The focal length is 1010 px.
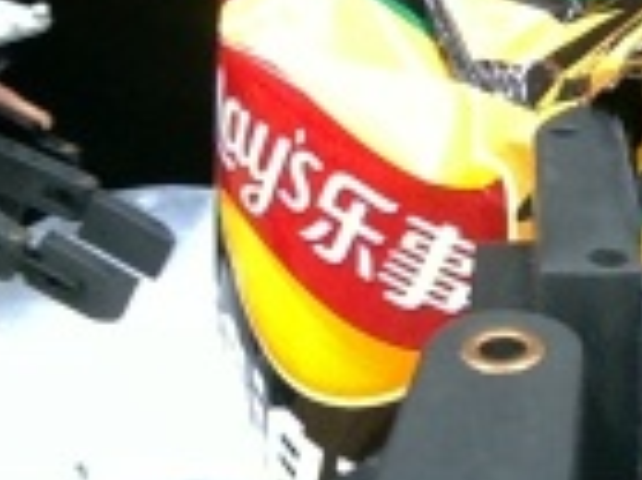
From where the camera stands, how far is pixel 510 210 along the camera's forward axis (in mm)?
112

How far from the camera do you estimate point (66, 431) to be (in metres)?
0.512

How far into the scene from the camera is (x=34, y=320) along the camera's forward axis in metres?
0.574

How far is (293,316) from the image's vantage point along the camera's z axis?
13.6 centimetres

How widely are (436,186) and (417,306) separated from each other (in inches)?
0.59

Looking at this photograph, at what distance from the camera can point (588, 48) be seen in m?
0.119

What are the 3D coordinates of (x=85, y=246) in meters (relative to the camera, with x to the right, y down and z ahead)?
(-0.087, 0.001, 0.416)

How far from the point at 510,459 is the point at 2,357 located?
52.3 centimetres

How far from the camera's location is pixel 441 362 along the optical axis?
0.070m

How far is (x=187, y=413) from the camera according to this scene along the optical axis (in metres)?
0.511

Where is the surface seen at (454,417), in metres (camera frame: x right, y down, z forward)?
(0.009, 0.011, 0.064)

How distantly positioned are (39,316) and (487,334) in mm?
528

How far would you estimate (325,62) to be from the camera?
0.419 feet

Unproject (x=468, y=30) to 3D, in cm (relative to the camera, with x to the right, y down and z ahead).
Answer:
(1.8, -2.6, 12.3)

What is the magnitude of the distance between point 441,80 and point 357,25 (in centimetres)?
1.5

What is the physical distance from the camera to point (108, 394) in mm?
528
